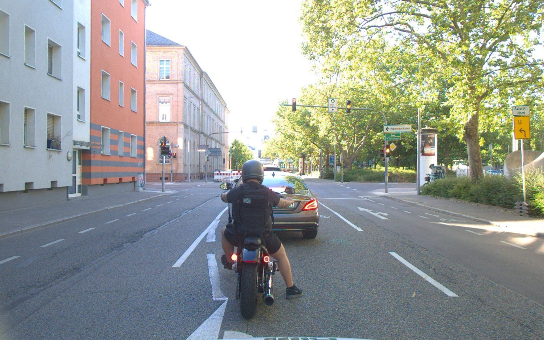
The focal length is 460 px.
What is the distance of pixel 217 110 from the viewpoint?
261ft

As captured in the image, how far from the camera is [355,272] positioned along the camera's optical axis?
7006mm

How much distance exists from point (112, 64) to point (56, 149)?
26.5ft

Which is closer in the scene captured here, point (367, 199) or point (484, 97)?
point (484, 97)

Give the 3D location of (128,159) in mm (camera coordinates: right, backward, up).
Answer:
(-8940, -27624, 429)

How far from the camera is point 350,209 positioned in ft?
58.6

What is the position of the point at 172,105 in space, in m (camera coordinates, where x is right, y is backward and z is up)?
(-10.89, -48.17, 6.19)

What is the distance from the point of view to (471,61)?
58.3ft

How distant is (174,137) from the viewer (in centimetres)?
4817

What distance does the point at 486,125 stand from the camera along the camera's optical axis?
26.5m

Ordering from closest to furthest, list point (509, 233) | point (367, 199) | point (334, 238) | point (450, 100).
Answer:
point (334, 238) < point (509, 233) < point (450, 100) < point (367, 199)

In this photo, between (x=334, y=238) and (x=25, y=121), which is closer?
(x=334, y=238)

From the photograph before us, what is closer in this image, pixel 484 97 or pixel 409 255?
pixel 409 255

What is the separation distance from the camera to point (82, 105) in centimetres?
2127

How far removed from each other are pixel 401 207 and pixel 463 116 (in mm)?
5783

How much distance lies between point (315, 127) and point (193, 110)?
2255 centimetres

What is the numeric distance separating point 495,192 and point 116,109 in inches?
762

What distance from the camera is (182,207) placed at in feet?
59.9

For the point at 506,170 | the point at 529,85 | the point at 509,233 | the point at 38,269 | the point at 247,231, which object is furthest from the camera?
the point at 529,85

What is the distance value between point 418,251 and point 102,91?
2035 cm

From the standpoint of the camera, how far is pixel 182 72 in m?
48.1

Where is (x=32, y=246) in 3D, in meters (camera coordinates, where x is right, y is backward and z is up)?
(-4.95, -9.27, -1.54)

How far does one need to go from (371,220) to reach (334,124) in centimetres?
4606
